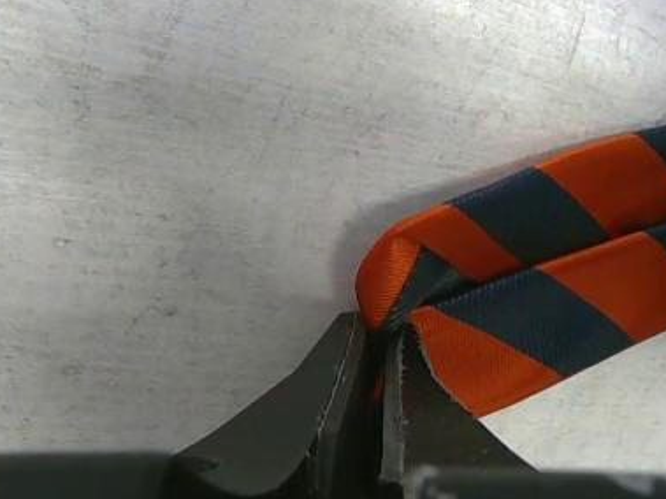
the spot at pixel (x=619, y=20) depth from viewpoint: 15.3 cm
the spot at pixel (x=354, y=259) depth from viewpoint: 14.8 cm
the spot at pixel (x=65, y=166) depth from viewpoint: 12.1 cm
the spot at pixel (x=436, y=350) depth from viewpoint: 15.1 cm
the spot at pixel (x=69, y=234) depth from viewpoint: 12.5 cm
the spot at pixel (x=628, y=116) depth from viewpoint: 16.3 cm
